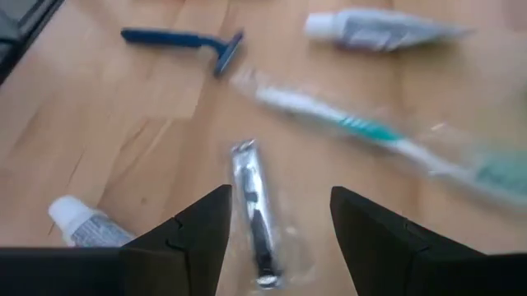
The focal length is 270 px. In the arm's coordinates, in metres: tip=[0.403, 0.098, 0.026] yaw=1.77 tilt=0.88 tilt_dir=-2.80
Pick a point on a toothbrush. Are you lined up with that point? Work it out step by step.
Toothbrush: pixel (487, 181)
Going straight down, the gripper lands at: (293, 219)
Gap right in the image: about 0.095 m
Gap up in the image: about 0.012 m
Image right, in the arm's axes = (cos(yaw), sin(yaw)) = (cos(1.77), sin(1.77)) = (-0.198, 0.980)
Image up, in the arm's axes = (-sin(yaw), cos(yaw)) = (-0.980, -0.198)
Move = gap right * image right + gap up * image up = 0.095 * (-0.198, 0.980) + 0.012 * (-0.980, -0.198) = (-0.031, 0.091) m
Target = tip + move = (0.403, 0.098) + (-0.031, 0.091) = (0.372, 0.189) m
Length of the move = sqrt((-0.031)^2 + 0.091^2) = 0.096 m
Lined up (within 0.02 m)? 0.096 >= 0.02, so no
